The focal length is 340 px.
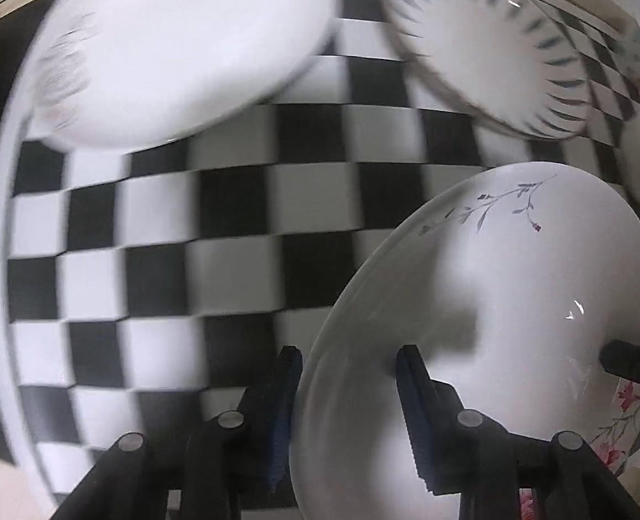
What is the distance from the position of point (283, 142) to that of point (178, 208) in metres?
0.090

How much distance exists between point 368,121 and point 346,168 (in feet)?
0.155

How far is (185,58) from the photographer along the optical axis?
23.5cm

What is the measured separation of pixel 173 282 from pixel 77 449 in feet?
0.559

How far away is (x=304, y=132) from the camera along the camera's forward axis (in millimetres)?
247

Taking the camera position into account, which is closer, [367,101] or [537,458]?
[537,458]

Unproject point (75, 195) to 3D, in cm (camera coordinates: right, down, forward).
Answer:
(-18.7, -4.9, 21.1)

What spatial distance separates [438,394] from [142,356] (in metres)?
0.204

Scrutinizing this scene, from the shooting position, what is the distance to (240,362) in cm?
22.1

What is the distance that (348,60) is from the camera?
259 mm

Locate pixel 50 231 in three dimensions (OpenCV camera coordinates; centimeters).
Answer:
(-20.7, -2.2, 20.3)

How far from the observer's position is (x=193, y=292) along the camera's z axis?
8.78 inches

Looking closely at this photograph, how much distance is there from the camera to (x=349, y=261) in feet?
0.774

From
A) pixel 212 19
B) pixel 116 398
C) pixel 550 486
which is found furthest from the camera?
pixel 212 19

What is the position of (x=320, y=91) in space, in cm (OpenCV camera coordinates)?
(-0.2, -13.4, 25.2)

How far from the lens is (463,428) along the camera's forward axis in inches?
2.79

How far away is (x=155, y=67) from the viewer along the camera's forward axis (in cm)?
23.1

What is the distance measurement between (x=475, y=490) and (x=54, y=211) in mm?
292

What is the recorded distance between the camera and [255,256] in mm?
231

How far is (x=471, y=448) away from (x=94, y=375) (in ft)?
0.819

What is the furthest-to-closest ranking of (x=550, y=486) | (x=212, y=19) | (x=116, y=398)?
(x=212, y=19)
(x=116, y=398)
(x=550, y=486)

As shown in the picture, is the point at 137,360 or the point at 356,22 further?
the point at 356,22

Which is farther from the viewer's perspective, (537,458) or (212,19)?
(212,19)
